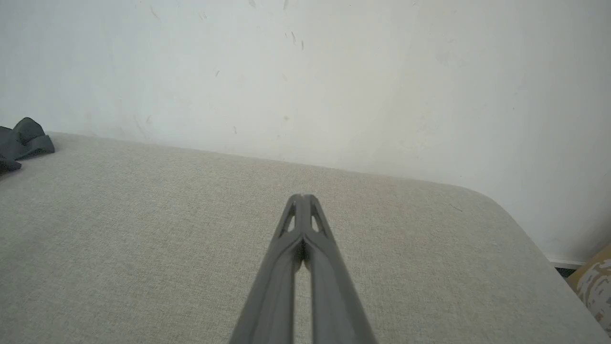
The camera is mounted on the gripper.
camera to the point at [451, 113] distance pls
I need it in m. ~0.476 m.
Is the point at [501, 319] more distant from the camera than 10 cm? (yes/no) Yes.
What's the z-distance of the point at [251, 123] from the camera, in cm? ~55.6 cm.
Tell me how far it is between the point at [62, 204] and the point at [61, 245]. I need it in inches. ~3.2 in.
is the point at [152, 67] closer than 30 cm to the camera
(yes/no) No.
